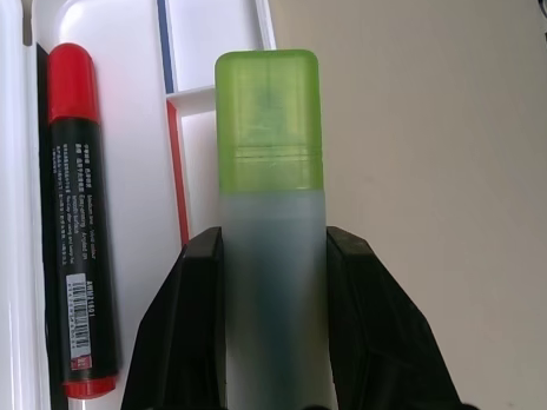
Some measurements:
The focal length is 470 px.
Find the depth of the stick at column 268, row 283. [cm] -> 10.1
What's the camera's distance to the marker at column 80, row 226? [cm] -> 14.8
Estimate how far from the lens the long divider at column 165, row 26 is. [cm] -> 17.5
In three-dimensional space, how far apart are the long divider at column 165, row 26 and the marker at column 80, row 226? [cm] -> 8.2
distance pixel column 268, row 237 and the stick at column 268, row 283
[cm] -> 1.0
